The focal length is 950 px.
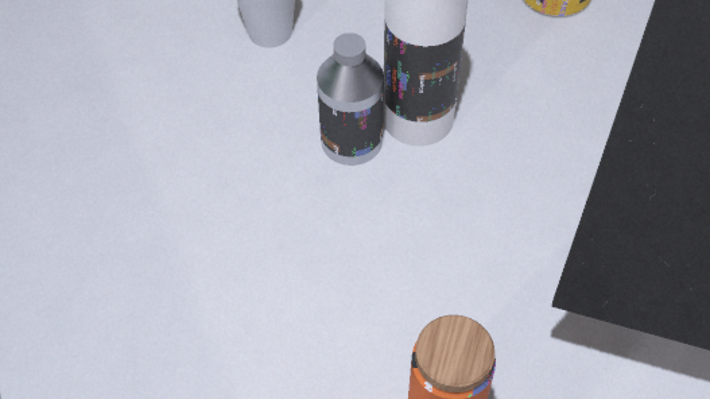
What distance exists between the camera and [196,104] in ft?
3.400

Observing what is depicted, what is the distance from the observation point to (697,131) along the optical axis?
1.883ft

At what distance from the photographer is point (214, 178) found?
38.60 inches

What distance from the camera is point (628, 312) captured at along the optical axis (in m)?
0.760

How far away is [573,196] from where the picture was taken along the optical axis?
0.963 metres

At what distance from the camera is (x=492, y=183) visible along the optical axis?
0.972 meters
